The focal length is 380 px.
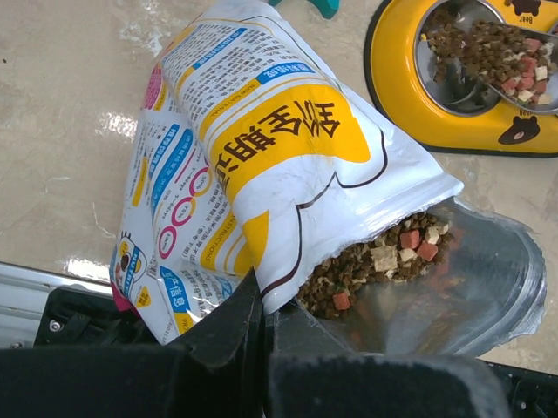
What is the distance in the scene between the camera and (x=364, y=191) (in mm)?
155

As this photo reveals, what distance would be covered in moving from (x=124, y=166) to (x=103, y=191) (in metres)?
0.033

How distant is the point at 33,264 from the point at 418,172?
1.246 ft

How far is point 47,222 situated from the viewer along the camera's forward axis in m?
0.377

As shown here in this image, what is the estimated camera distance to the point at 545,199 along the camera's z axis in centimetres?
52.4

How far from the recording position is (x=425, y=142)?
0.465 metres

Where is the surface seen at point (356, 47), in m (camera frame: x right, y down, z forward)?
(0.092, -0.192, 0.442)

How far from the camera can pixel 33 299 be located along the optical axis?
1.239 ft

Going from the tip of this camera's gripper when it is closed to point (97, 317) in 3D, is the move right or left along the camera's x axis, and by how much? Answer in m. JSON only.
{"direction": "left", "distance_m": 0.184}

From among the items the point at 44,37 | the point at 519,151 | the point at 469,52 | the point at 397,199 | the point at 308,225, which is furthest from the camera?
the point at 519,151

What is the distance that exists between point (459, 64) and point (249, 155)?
0.407m

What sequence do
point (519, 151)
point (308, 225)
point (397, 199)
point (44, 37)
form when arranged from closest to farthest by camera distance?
1. point (308, 225)
2. point (397, 199)
3. point (44, 37)
4. point (519, 151)

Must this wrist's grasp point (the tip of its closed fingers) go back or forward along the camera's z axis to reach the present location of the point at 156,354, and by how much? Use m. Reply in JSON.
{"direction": "back", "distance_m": 0.111}

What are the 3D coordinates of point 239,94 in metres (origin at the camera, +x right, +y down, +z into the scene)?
(-0.018, -0.051, 0.169)

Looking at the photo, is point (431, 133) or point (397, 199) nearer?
point (397, 199)

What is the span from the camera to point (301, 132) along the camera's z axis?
15.1 cm

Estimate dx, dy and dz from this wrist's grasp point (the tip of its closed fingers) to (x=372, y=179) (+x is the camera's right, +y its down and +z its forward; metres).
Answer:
(0.044, -0.038, 0.012)

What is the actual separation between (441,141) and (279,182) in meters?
0.388

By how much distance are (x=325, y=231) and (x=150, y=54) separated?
34.1cm

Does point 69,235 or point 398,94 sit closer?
point 69,235

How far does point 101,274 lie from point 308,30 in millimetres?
351

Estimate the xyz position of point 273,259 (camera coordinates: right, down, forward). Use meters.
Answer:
(-0.002, 0.016, 0.117)

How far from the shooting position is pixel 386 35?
0.427 meters

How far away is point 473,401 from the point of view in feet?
0.100

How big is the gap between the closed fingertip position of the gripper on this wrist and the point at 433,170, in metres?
0.087

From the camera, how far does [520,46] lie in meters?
0.401

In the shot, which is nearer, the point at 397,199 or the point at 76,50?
the point at 397,199
